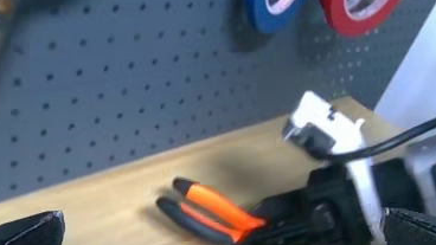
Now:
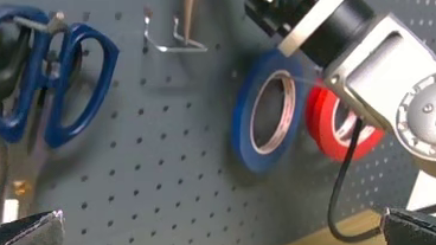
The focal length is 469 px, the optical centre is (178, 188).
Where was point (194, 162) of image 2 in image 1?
[201, 13]
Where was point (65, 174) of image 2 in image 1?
[67, 0]
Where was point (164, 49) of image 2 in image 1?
out of view
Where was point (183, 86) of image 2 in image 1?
out of view
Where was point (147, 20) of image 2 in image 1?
out of view
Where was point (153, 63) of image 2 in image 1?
out of view
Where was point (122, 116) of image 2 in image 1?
out of view
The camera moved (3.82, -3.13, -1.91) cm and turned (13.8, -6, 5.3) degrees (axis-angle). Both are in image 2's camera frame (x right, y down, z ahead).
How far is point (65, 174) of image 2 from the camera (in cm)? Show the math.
In image 1: (67, 0)
Lens distortion: small
Corrected for the turn = (67, 0) rotated by (-13.8, 6, -5.3) degrees = (112, 132)
Parallax in x = 112 - 65 = 47 px
Pixels from centre = 112 - 178 = -66 px
Depth = (focal length × move right - pixels from centre × move ahead) / parallax = (469 × 3.82 - (-66) × (-1.91)) / 47 = (1791.58 - 126.06) / 47 = 1665.52 / 47 = 35.4 cm
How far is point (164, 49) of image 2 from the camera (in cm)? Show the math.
In image 1: out of view, so can't triangulate
Depth ≈ 35.9 cm
